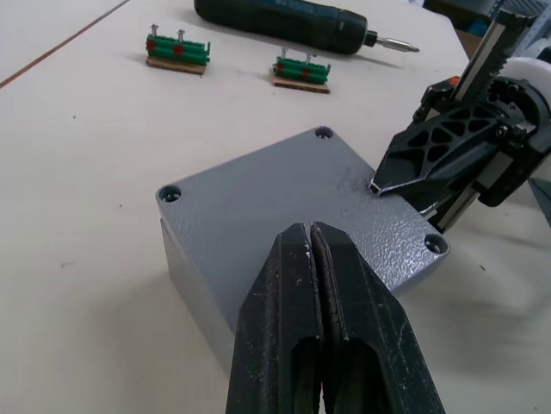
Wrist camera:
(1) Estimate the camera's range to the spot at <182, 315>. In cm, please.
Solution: 14.1
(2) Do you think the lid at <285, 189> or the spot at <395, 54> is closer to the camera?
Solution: lid at <285, 189>
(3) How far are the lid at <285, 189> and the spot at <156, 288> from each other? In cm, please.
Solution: 7.3
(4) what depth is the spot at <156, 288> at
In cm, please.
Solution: 14.6
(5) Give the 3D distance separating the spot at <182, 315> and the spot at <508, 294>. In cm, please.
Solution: 18.0
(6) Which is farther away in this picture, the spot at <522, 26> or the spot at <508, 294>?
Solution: spot at <508, 294>
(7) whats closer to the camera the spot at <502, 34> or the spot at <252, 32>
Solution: spot at <502, 34>
